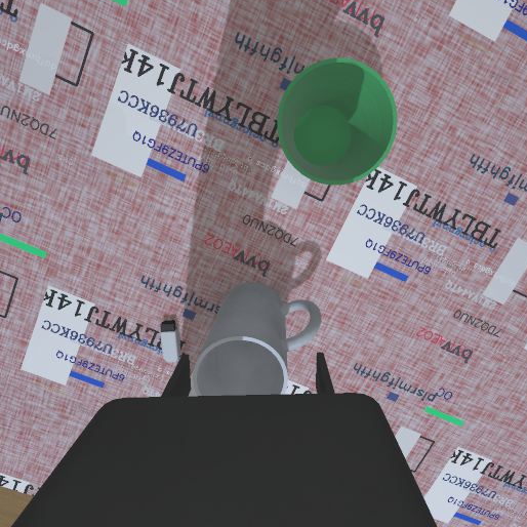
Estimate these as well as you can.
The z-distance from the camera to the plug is 34 centimetres.
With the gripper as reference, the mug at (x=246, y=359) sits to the left.
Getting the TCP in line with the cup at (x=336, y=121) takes 7 centimetres to the right and 15 centimetres up.
